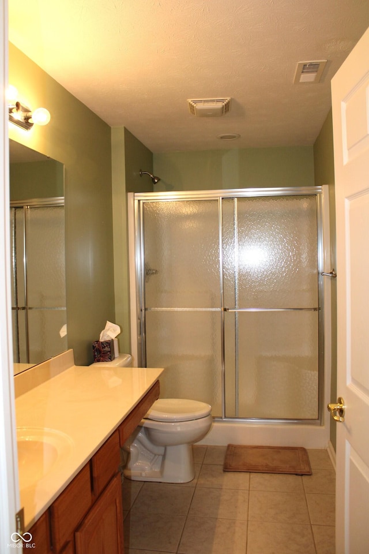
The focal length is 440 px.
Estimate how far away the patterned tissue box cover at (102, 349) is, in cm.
275.6
